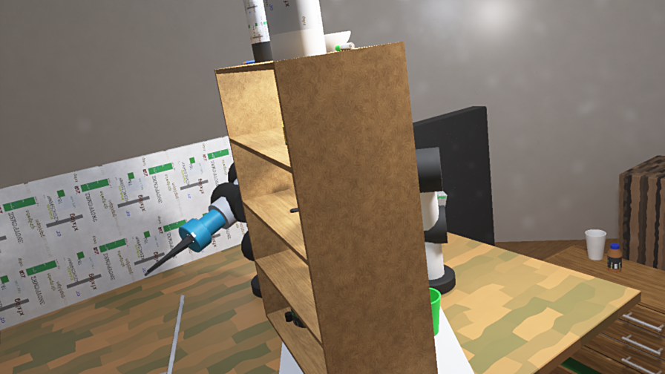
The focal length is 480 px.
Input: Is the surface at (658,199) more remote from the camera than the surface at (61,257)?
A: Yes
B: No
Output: A
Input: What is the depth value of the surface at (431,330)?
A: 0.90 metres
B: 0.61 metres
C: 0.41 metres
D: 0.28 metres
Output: A
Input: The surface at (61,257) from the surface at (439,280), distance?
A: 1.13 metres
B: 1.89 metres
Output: A
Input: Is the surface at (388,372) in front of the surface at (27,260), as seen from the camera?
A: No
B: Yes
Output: B
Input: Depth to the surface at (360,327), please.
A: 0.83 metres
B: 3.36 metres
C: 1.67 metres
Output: A
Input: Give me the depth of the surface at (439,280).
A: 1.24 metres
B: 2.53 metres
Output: A
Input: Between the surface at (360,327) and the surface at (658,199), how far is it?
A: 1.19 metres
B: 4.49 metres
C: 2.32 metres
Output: C
